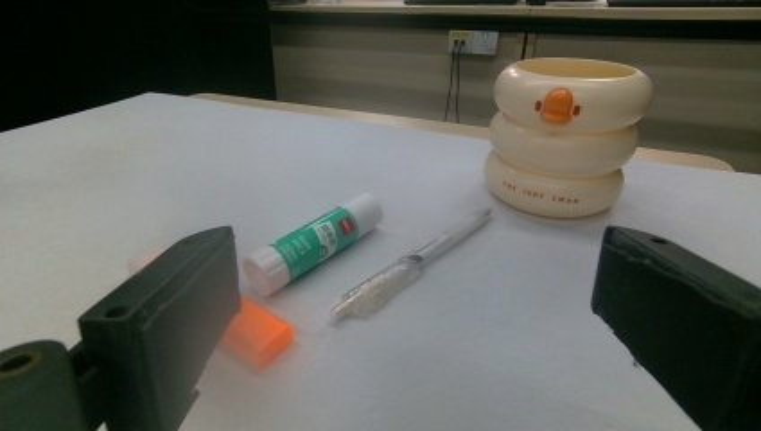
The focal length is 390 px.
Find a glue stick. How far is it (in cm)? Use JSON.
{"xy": [280, 261], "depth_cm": 21.5}
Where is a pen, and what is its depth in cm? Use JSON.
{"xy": [365, 299], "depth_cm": 21.6}
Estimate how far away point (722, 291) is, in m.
0.06
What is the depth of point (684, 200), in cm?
30.2
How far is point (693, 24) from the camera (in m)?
0.89
